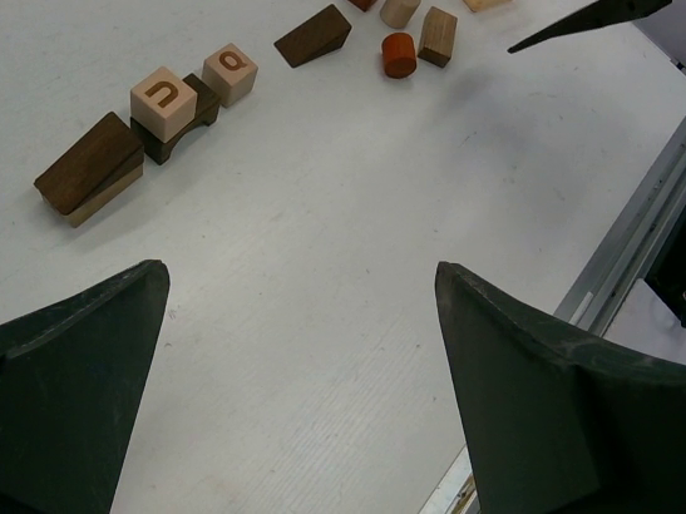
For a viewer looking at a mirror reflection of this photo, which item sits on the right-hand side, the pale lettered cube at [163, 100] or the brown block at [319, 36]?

The pale lettered cube

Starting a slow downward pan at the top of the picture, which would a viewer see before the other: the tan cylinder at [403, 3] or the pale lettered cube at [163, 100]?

The tan cylinder

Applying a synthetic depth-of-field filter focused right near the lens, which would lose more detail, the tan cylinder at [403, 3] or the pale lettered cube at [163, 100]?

The tan cylinder

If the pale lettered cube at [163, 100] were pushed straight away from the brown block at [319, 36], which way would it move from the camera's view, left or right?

Left

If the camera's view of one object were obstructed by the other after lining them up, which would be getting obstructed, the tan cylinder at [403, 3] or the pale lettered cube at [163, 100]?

The tan cylinder

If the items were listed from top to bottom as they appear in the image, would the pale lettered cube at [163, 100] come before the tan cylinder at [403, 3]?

No

